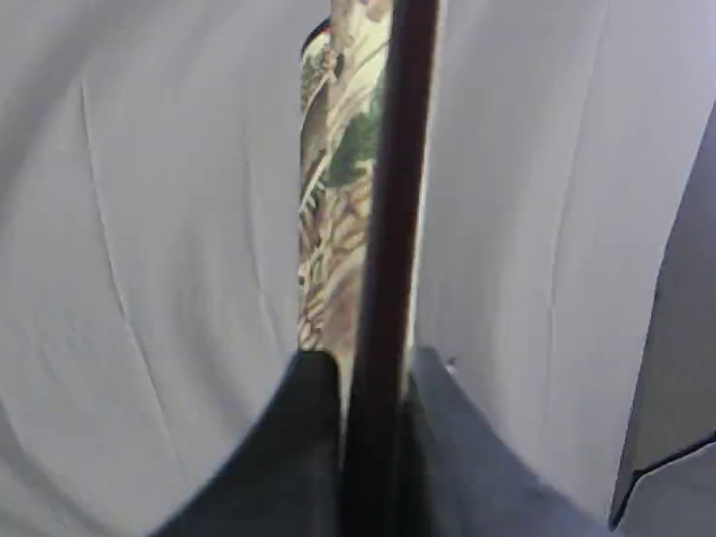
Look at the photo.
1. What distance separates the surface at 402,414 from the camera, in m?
roughly 0.096 m
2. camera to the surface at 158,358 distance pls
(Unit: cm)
roughly 141.4 cm
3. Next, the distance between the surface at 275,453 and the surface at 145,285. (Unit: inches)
roughly 50.9 in
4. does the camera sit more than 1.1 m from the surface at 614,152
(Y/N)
Y
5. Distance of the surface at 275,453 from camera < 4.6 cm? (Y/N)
N
